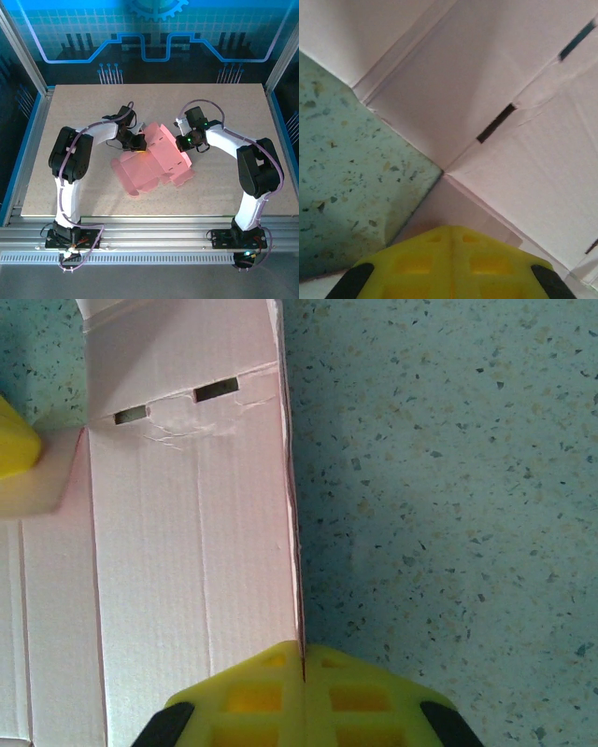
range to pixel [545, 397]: 12.2 centimeters
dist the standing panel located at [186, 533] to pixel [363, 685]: 9.8 centimeters
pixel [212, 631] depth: 14.2 centimeters
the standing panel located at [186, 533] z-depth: 14.5 centimeters
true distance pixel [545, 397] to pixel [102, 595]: 18.8 centimeters
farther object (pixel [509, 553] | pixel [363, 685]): pixel [509, 553]
